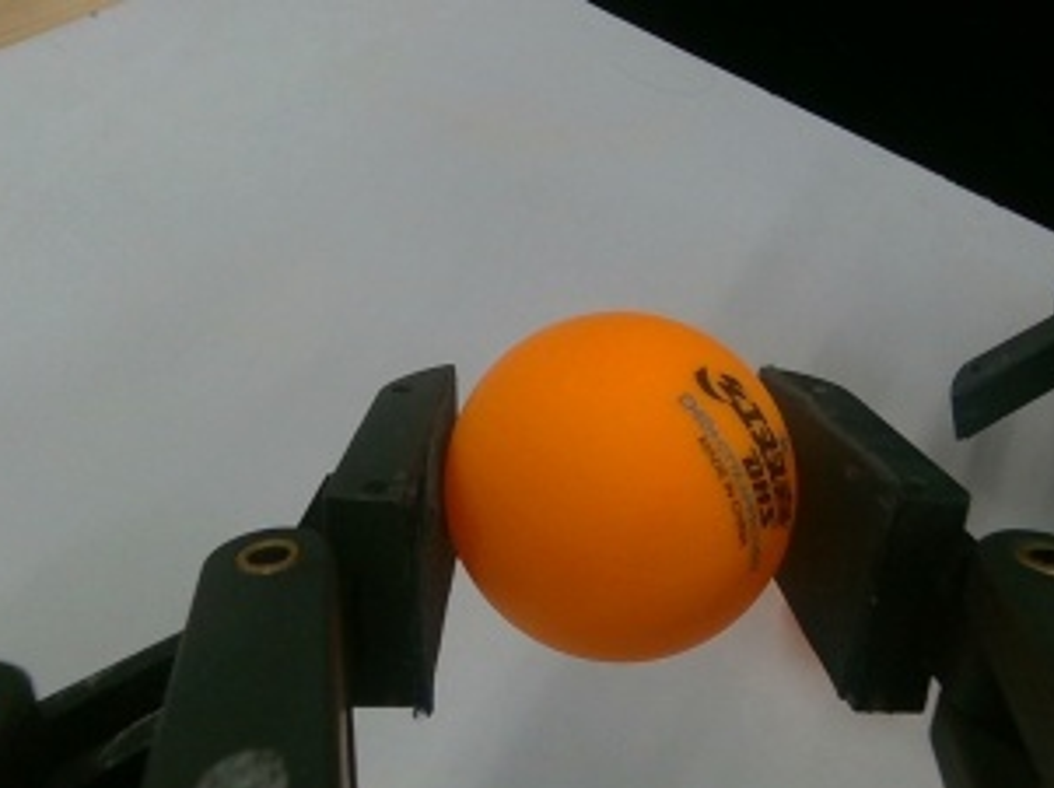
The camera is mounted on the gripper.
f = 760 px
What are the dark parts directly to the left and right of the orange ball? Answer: Gripper fingers
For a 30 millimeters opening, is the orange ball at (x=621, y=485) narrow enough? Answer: No.
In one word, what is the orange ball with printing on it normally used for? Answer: Ping-pong
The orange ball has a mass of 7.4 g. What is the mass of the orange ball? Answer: 7.4 g
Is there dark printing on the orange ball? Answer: Yes, there is
